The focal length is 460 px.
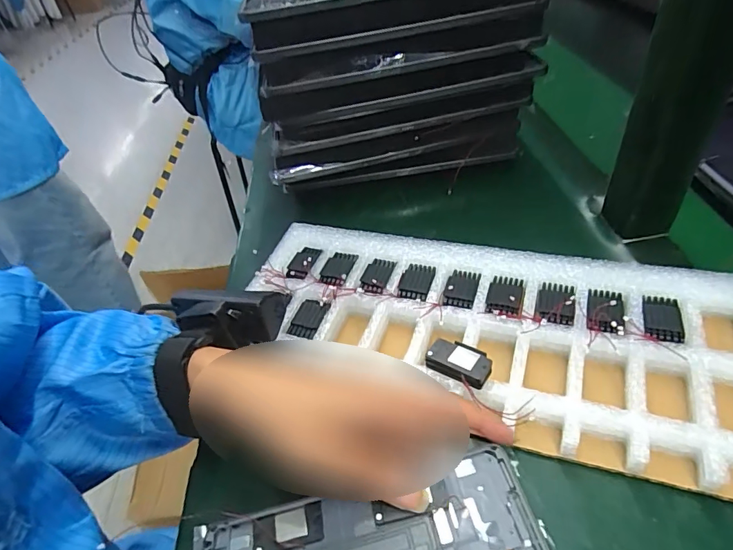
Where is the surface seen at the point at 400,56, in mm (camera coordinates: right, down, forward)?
(29, -187, 389)

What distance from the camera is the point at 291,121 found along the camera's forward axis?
1.369 ft

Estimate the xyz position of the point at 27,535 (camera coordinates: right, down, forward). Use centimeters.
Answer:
(-15.1, 11.7, 20.8)

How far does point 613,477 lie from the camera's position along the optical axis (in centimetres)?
25.7

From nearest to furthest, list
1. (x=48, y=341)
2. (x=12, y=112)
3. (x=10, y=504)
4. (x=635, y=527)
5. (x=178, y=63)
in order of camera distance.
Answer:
(x=10, y=504) → (x=635, y=527) → (x=48, y=341) → (x=12, y=112) → (x=178, y=63)

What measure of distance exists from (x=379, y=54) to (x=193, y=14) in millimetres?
952

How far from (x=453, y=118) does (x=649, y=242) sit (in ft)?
0.677

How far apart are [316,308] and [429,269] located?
0.097 m

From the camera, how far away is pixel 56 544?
221mm

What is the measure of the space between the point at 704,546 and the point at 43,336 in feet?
1.281

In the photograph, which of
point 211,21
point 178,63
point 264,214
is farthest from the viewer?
point 178,63

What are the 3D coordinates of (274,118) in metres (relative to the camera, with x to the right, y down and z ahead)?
(-0.083, -0.142, 0.416)

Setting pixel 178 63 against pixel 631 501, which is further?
pixel 178 63

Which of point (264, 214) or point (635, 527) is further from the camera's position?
point (264, 214)

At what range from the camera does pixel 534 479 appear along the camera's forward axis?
0.264 m

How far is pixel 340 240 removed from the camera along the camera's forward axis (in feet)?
1.358

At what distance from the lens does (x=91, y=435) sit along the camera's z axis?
0.276m

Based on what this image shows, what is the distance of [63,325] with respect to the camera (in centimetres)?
29.2

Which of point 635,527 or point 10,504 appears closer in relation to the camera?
point 10,504

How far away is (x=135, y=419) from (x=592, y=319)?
0.297m

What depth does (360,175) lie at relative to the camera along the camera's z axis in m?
0.477

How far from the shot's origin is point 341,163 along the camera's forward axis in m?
0.454

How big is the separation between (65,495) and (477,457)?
211 millimetres
